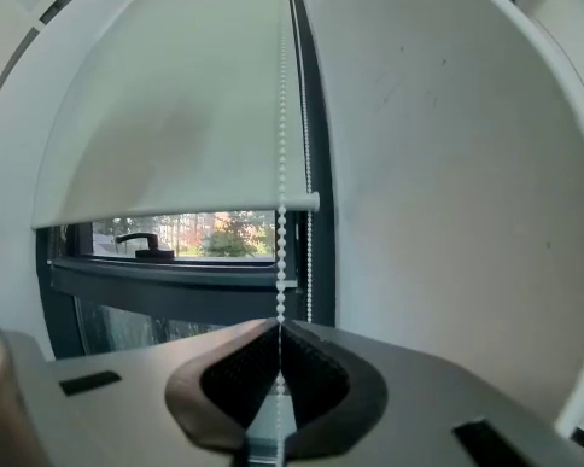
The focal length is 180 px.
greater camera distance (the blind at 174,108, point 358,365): the blind at 174,108
